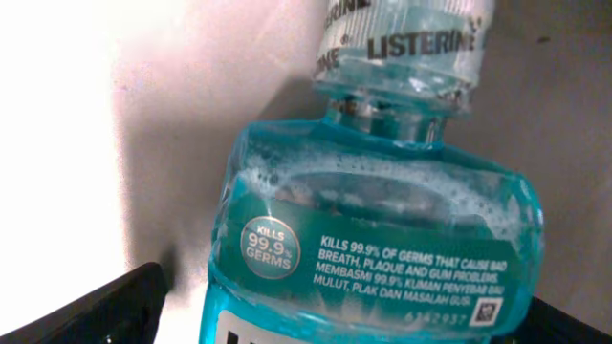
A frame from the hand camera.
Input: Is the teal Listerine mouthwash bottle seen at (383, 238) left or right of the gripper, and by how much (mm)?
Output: 15 to the right
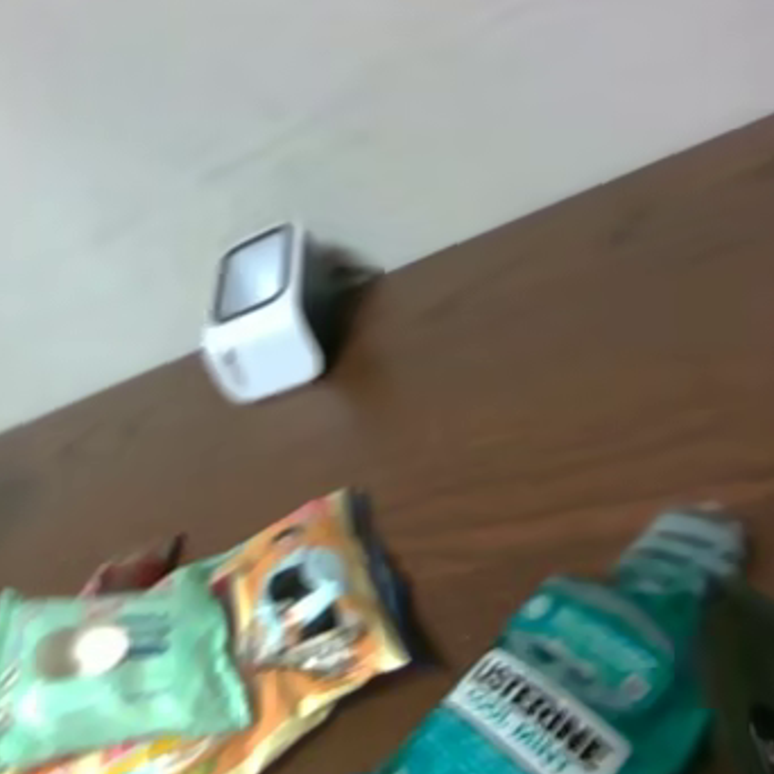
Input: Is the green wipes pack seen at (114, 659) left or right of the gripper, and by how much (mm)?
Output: 80 to the left
